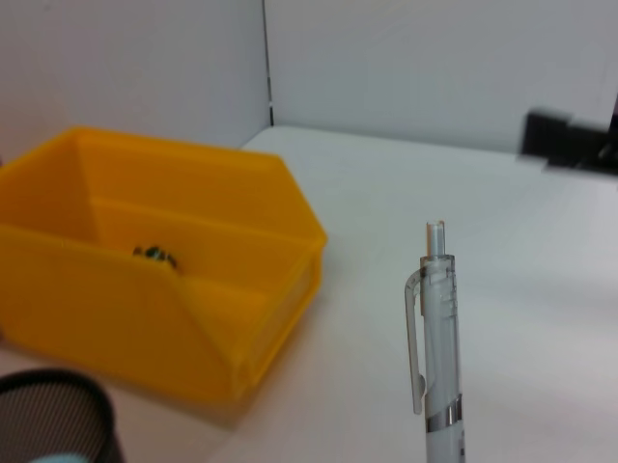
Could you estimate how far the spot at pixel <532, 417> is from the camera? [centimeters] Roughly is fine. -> It's roughly 36 centimeters from the lens.
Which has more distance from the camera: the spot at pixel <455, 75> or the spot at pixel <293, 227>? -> I think the spot at pixel <455, 75>.
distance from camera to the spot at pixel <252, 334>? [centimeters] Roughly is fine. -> It's roughly 35 centimeters from the lens.
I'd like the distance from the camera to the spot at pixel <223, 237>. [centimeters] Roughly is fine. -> Depth: 45 centimeters.
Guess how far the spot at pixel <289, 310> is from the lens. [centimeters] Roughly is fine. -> Estimated at 39 centimeters.
